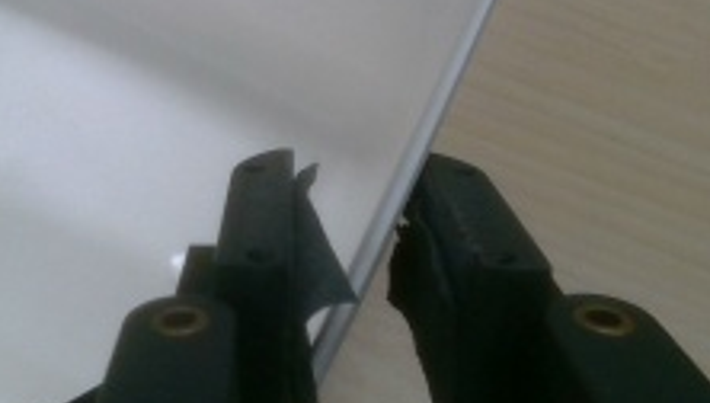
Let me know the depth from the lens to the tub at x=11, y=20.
26.2 centimeters
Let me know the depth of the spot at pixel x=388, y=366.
23.6 centimeters
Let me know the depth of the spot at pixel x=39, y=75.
25.7 centimeters
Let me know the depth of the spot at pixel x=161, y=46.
26.1 centimeters
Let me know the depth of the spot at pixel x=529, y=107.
28.9 centimeters
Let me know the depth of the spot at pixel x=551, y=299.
7.7 centimeters
